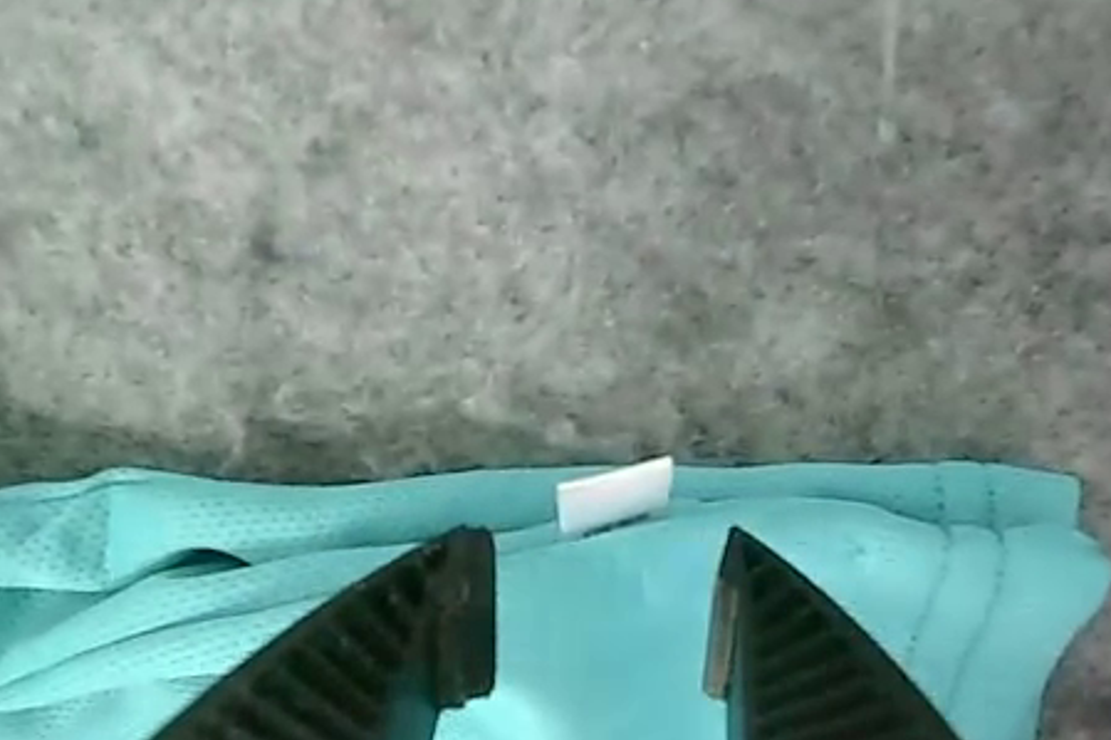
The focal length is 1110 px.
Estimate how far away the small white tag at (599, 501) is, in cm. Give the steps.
Physical span: about 1.6 cm
Edges: (557, 512), (672, 483)
Span in pixels = sqrt((672 - 557)^2 + (512 - 483)^2) = 119 px
Distance = focal length * physical span / span in pixels = 1110 * 1.6 / 119 = 14.9 cm
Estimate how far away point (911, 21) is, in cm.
12.9
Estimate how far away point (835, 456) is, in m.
0.155
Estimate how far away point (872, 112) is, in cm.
13.3
